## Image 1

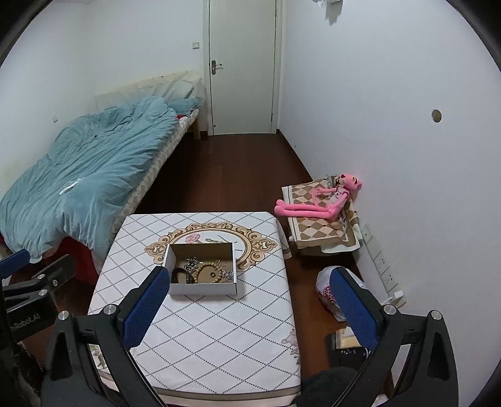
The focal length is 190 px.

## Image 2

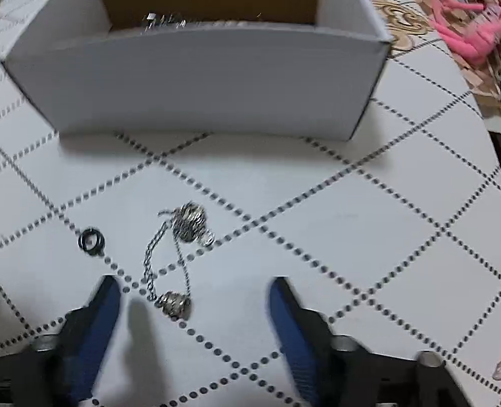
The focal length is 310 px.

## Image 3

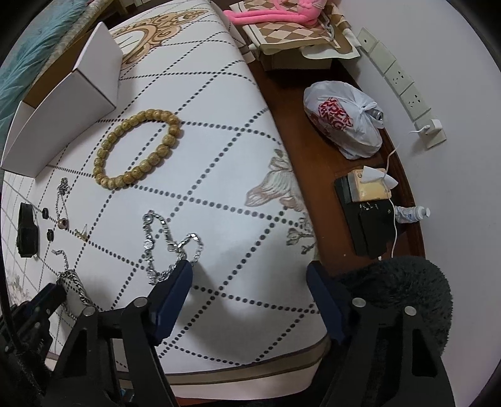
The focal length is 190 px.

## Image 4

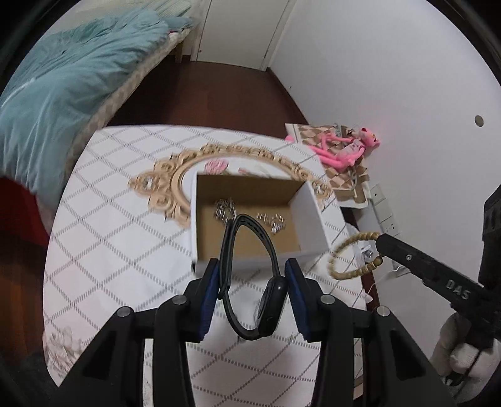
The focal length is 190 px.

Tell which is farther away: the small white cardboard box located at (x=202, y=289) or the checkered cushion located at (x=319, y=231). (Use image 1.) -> checkered cushion
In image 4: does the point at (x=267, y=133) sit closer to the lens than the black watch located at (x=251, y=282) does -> no
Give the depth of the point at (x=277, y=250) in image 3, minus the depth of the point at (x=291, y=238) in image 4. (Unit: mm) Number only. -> -195
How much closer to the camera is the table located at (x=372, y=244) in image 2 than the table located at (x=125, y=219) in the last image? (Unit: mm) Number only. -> 104
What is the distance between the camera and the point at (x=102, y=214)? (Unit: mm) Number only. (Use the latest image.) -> 238
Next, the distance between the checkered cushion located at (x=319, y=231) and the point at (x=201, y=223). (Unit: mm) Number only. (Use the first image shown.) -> 579
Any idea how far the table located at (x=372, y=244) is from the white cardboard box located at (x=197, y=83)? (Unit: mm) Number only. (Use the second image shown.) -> 112
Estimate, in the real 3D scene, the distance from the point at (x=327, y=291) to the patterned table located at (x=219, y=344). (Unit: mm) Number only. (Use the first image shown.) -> 556
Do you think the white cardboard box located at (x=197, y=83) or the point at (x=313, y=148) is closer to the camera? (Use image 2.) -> white cardboard box located at (x=197, y=83)
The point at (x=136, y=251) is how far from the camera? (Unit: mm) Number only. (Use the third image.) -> 124
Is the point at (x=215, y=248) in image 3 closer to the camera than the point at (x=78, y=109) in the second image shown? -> yes
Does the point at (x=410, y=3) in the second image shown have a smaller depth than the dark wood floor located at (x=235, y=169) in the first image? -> yes
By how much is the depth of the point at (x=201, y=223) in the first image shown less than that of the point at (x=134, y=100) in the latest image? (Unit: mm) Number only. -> 394
